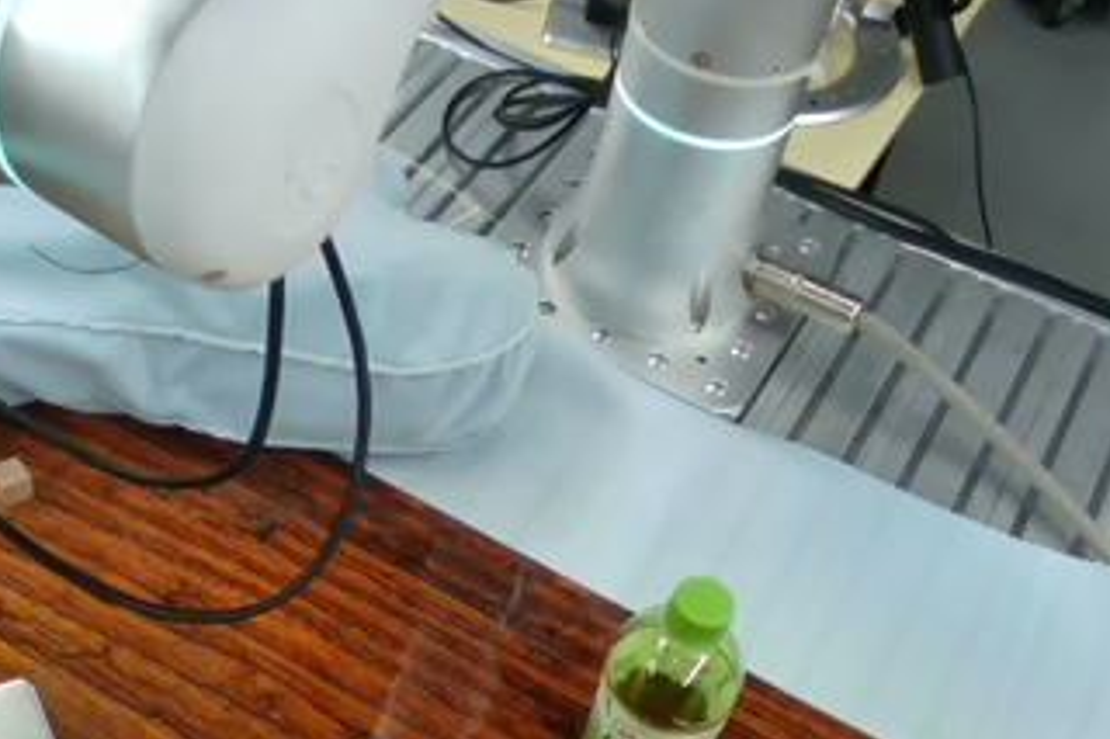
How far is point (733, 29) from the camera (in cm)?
95.1
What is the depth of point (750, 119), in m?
1.00
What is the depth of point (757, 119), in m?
1.00
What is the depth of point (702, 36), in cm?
96.2
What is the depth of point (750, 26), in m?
0.95
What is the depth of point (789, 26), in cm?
95.1
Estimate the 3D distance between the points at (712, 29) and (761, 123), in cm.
7.8
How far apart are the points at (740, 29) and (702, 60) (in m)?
0.03
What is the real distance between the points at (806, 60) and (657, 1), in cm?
10.1
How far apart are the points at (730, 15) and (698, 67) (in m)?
0.04
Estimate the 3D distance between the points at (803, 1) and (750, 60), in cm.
4.5
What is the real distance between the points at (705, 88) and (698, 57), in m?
0.02
